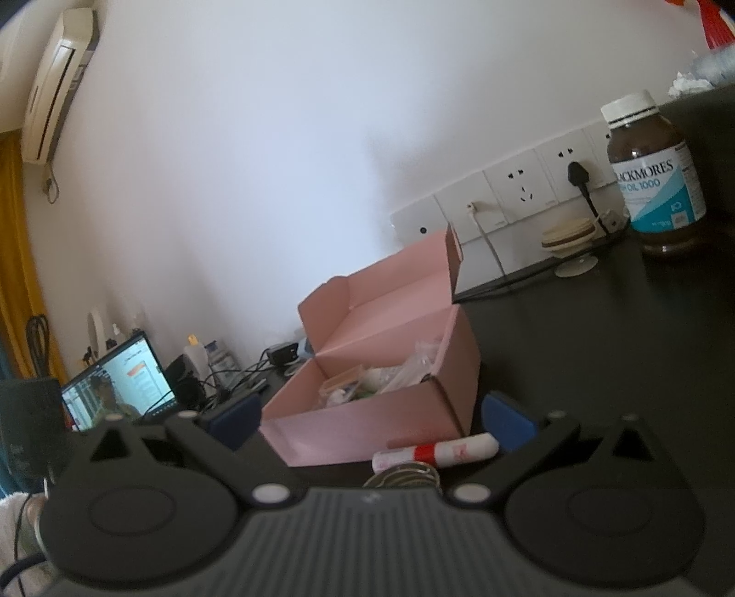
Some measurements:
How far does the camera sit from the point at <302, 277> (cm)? Maybe 65.5 centimetres.
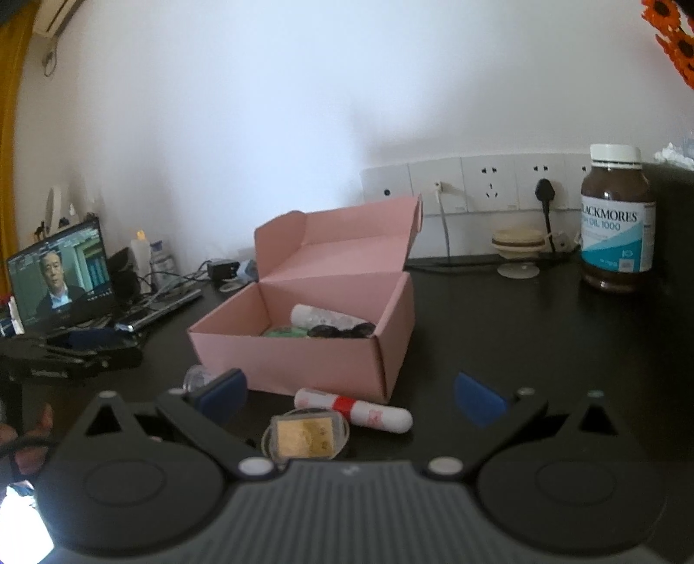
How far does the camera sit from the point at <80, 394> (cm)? Maybe 28.9 centimetres.
